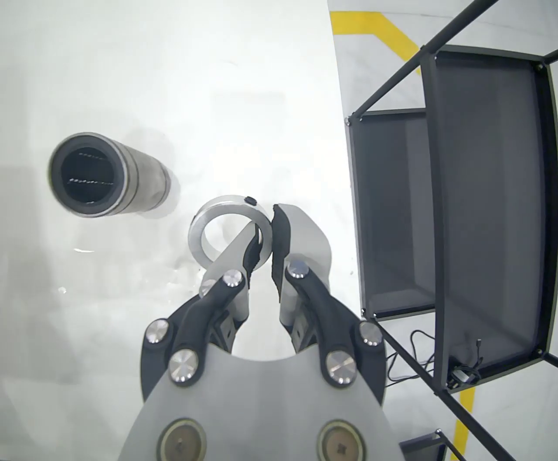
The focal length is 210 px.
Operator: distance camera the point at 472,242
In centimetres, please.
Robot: Approximately 43.7 centimetres.
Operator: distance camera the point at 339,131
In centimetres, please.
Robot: Approximately 19.5 centimetres.
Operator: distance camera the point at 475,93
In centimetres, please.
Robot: Approximately 41.0 centimetres.
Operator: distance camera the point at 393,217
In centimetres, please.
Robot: Approximately 80.6 centimetres.
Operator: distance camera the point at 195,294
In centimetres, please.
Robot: Approximately 20.1 centimetres.
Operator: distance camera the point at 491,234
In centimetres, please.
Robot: Approximately 44.2 centimetres.
